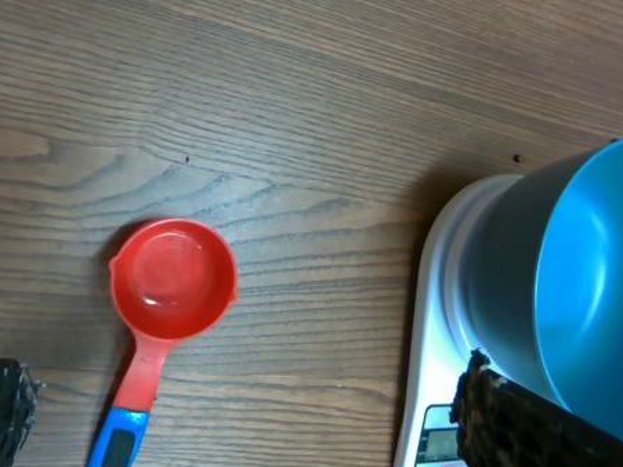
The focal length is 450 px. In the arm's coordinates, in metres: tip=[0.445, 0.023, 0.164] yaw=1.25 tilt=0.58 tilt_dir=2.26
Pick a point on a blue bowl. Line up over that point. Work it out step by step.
Blue bowl: pixel (579, 308)
Spot straight below the gripper: (148, 296)
Gap right in the picture ≈ 0.295 m
Gap up in the picture ≈ -0.015 m
Picture right, in the arm's axes = (cos(yaw), sin(yaw)) = (cos(1.25), sin(1.25)) = (0.315, 0.949)
Picture up, in the arm's axes = (-sin(yaw), cos(yaw)) = (-0.949, 0.315)
Move = gap right × picture right + gap up × picture up = 0.295 × (0.315, 0.949) + (-0.015) × (-0.949, 0.315) = (0.107, 0.275) m
New position = tip + move = (0.445, 0.023) + (0.107, 0.275) = (0.552, 0.298) m
Distance to move = √(0.107² + 0.275²) = 0.295 m
Lined up before the move (within 0.02 m)? 0.295 ≥ 0.02, so no
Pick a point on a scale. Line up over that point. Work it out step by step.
Scale: pixel (444, 339)
Spot straight below the gripper: (148, 296)
Gap right in the picture ≈ 0.190 m
Gap up in the picture ≈ -0.033 m
Picture right, in the arm's axes = (cos(yaw), sin(yaw)) = (cos(1.25), sin(1.25)) = (0.315, 0.949)
Picture up, in the arm's axes = (-sin(yaw), cos(yaw)) = (-0.949, 0.315)
Move = gap right × picture right + gap up × picture up = 0.190 × (0.315, 0.949) + (-0.033) × (-0.949, 0.315) = (0.091, 0.170) m
New position = tip + move = (0.445, 0.023) + (0.091, 0.170) = (0.536, 0.193) m
Distance to move = √(0.091² + 0.170²) = 0.193 m
Lined up before the move (within 0.02 m)? 0.193 ≥ 0.02, so no
